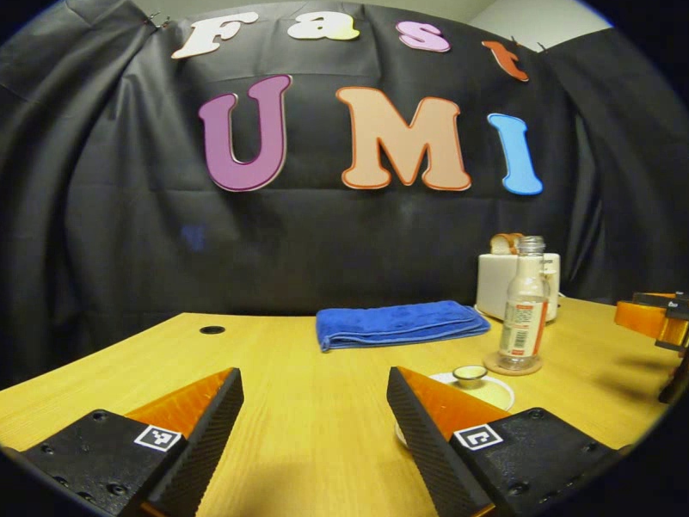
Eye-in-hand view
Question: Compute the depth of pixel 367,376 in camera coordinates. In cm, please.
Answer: 33.8

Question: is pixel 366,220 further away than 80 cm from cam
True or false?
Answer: False

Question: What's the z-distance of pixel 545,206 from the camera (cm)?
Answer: 65.5

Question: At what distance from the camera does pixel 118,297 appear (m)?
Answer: 0.486

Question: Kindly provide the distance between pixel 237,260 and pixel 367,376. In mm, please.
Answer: 458

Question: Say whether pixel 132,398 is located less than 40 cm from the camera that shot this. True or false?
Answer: True

